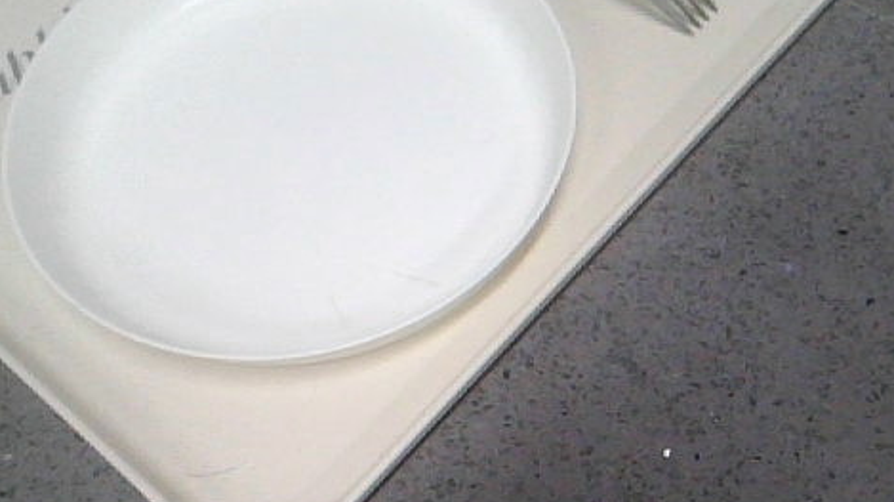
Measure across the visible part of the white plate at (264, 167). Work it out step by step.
True span ≈ 17.7 cm
Opposite edges: (4, 168), (561, 168)
Span in the image = 561 − 4 = 557 px
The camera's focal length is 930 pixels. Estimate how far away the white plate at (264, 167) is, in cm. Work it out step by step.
Distance = focal length × true span / span in the image = 930 × 17.7 / 557 = 29.6 cm
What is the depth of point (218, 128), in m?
0.323
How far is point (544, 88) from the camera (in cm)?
31.6
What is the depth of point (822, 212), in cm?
30.5
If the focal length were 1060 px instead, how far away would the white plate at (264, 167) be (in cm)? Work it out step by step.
Distance = focal length × true span / span in the image = 1060 × 17.7 / 557 = 33.7 cm
